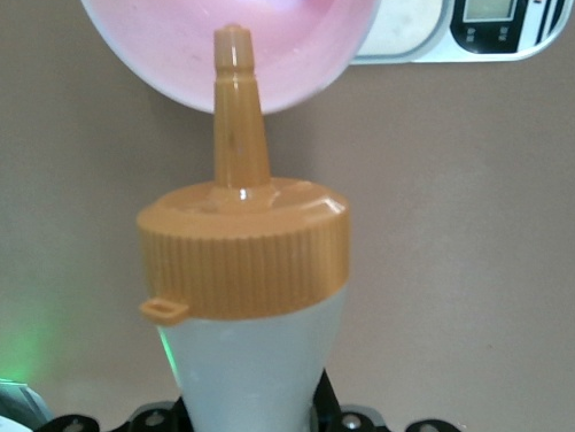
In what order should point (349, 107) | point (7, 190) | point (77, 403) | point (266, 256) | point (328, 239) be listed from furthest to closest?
point (77, 403) → point (7, 190) → point (328, 239) → point (349, 107) → point (266, 256)

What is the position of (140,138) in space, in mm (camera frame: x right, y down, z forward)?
(-90, -47, 274)

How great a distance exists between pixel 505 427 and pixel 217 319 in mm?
423

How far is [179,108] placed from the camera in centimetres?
26.0

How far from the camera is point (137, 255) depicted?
33.1cm

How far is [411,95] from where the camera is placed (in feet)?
0.790

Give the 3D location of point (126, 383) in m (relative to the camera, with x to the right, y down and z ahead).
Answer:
(-0.157, 0.164, 0.433)

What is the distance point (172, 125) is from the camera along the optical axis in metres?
0.267

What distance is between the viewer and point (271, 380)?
10.5 centimetres

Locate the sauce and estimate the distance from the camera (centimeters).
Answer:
(243, 324), 9.6 centimeters

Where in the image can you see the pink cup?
[226,15]

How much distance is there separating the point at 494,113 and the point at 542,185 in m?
0.059

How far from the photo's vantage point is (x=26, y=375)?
1.460 feet

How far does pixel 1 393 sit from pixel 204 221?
0.510 meters

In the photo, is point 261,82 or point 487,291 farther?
point 487,291

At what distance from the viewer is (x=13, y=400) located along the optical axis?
1.564ft

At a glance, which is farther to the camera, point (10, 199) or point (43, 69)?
point (10, 199)

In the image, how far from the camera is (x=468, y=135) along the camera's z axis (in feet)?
0.820

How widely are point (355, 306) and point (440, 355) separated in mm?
90
